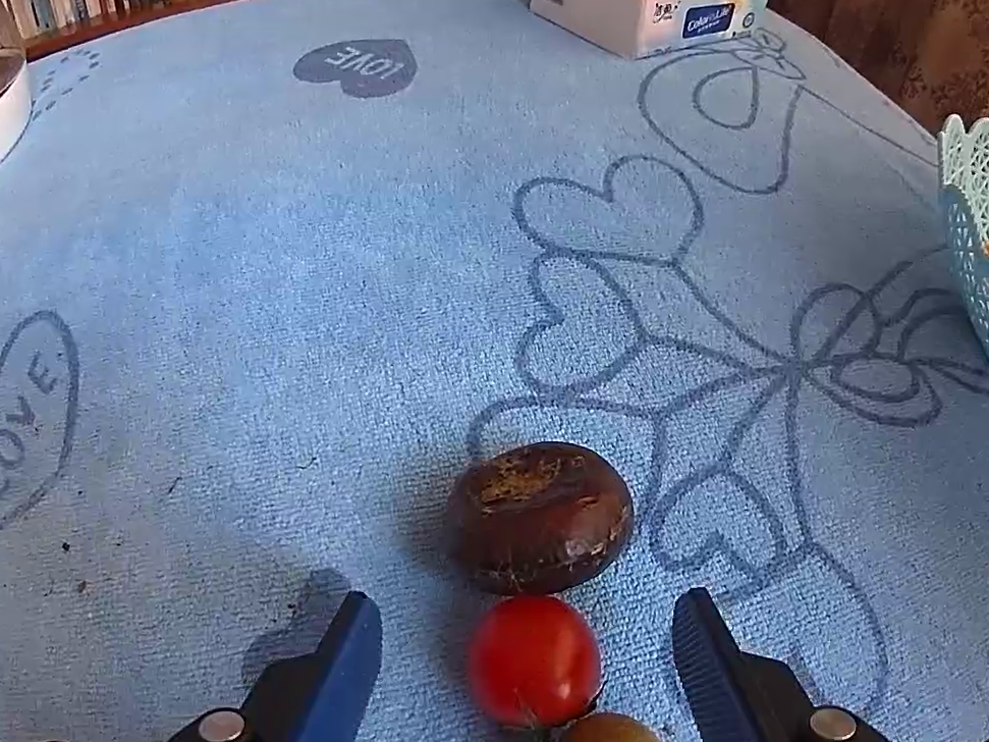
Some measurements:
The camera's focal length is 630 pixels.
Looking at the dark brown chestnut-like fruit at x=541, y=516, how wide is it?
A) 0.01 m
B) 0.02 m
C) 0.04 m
C) 0.04 m

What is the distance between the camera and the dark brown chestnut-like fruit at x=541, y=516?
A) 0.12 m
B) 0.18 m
A) 0.12 m

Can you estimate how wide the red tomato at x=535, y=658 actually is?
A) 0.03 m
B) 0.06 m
A) 0.03 m

